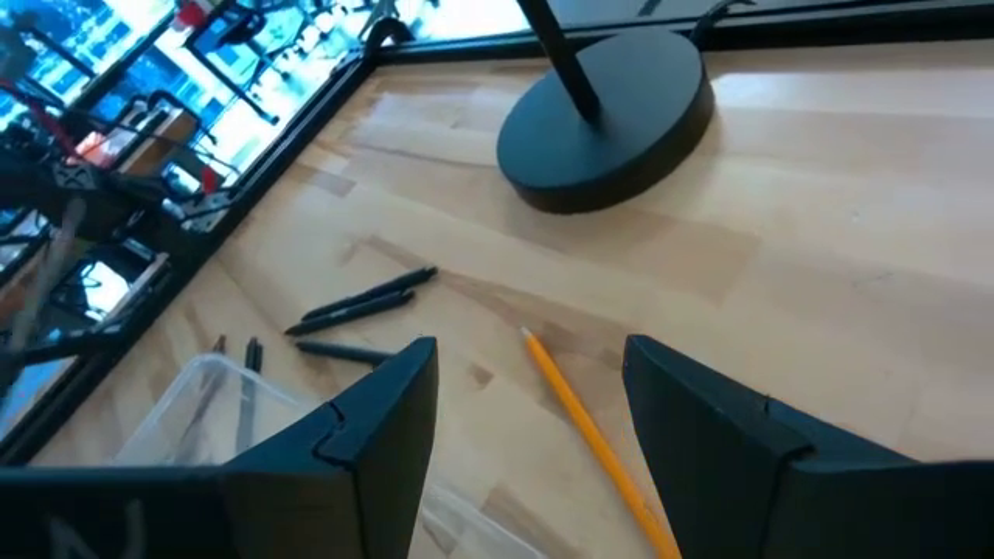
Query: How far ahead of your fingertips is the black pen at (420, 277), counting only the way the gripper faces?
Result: About 26.2 centimetres
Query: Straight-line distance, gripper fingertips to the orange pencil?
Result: About 14.0 centimetres
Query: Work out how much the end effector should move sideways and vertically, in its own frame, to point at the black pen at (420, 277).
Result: 6.8 centimetres left, then 7.8 centimetres down
